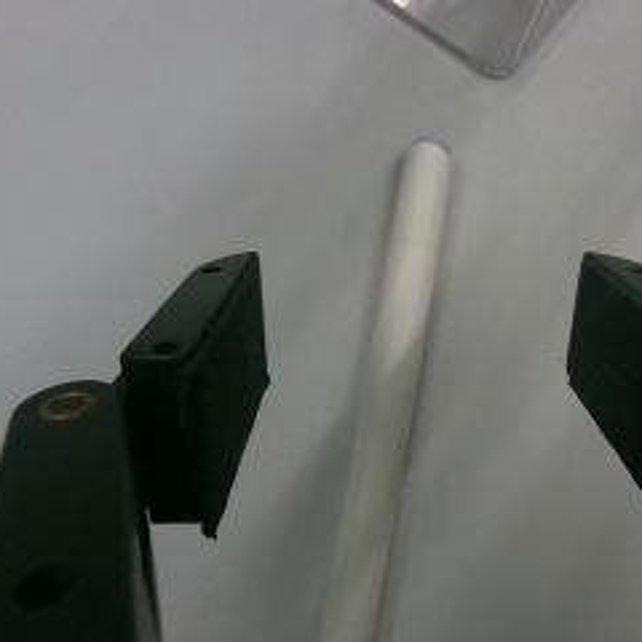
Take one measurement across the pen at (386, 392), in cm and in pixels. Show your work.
Real span ≈ 1.3 cm
Edges: (362, 389), (413, 397)
Span in the image = sqrt((413 - 362)^2 + (397 - 389)^2) = 52 px
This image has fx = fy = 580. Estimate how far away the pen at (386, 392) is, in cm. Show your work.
Distance from the camera = focal length * real span / span in the image = 580 * 1.3 / 52 = 14.5 cm
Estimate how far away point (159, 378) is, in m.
0.070
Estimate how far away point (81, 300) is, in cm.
15.6
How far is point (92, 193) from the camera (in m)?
0.161
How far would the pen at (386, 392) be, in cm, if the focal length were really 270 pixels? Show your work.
Distance from the camera = focal length * real span / span in the image = 270 * 1.3 / 52 = 6.8 cm
